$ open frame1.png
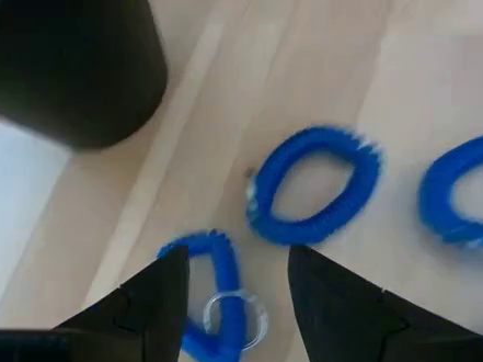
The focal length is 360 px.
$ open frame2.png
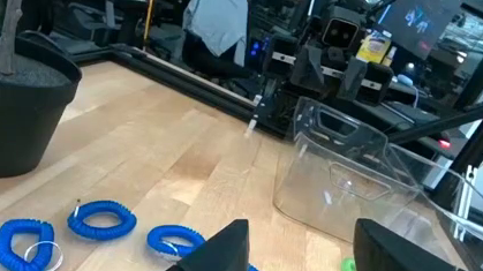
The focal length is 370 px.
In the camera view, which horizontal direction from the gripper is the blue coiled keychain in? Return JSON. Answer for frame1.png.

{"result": "right"}

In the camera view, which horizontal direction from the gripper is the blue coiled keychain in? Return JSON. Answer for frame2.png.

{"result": "left"}

